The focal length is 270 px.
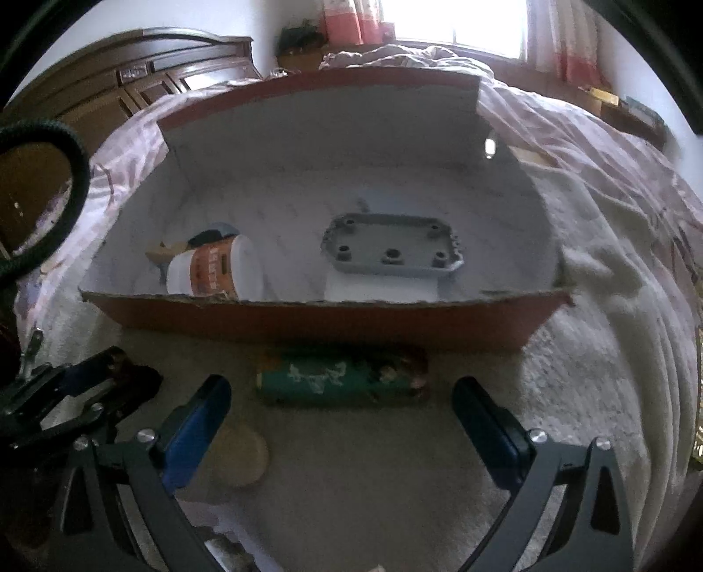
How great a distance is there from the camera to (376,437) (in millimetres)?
106

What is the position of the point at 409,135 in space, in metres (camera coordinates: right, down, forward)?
(0.055, -0.130, 0.178)

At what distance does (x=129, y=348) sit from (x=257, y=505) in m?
0.137

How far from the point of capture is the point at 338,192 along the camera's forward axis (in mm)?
192

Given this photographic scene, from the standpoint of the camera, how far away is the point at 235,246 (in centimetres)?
11.8

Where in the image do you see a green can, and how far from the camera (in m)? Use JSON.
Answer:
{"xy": [343, 374], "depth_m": 0.113}

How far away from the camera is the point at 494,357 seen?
116mm

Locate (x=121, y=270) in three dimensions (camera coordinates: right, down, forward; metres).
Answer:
(-0.171, -0.023, 0.160)

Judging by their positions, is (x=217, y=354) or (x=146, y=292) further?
(x=146, y=292)

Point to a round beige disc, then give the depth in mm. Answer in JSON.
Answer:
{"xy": [242, 458], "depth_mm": 96}

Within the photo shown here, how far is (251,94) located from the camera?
0.155 metres

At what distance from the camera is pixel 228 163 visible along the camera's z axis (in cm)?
21.3

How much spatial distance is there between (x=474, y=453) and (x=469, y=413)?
2.7 centimetres

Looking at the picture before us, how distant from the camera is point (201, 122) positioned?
0.172 m

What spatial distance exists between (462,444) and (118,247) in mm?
256

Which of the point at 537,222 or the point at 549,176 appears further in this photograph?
the point at 549,176

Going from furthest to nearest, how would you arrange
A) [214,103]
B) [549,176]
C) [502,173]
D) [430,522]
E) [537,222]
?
1. [549,176]
2. [214,103]
3. [502,173]
4. [537,222]
5. [430,522]

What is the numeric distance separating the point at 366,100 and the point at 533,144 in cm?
25.9

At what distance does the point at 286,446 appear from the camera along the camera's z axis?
0.108 m
